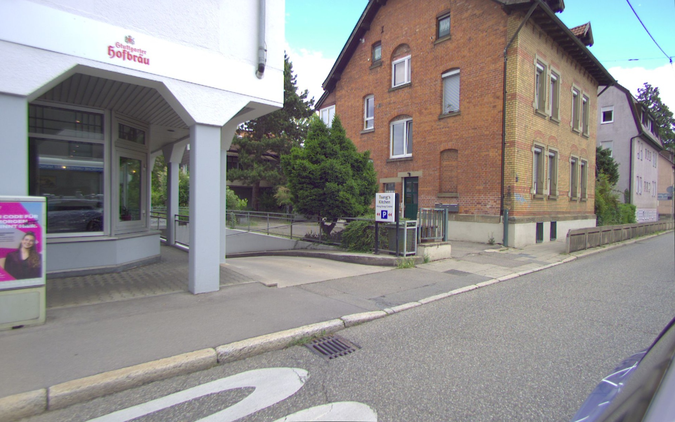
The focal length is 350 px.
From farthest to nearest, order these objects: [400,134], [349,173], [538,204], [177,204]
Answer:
1. [177,204]
2. [400,134]
3. [538,204]
4. [349,173]

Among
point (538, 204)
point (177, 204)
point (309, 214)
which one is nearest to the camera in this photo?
point (309, 214)

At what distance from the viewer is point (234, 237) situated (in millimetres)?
17056

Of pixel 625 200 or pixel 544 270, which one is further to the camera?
pixel 625 200

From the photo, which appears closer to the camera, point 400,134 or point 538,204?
point 538,204

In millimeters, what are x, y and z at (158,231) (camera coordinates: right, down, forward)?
(-4009, 542, 8011)

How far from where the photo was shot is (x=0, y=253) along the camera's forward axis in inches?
148

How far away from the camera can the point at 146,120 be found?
7821 mm

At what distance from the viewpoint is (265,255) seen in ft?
38.7

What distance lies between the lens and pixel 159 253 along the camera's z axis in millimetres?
9385

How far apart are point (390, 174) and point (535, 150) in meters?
6.30

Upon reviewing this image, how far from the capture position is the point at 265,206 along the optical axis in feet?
101

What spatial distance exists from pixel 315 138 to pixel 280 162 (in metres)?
1.52

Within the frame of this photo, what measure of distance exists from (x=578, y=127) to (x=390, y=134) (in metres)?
9.21

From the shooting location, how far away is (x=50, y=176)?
14128 millimetres

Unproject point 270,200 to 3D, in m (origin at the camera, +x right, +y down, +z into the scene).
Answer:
(-5.46, -0.54, 30.48)

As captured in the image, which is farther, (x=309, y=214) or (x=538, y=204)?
(x=538, y=204)

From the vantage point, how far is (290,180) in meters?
11.7

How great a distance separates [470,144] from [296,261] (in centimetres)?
903

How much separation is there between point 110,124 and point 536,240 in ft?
48.2

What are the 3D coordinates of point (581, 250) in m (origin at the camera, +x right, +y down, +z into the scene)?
(8.57, 1.45, 12.04)

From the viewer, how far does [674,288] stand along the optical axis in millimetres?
6828

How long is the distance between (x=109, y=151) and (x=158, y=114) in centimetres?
119
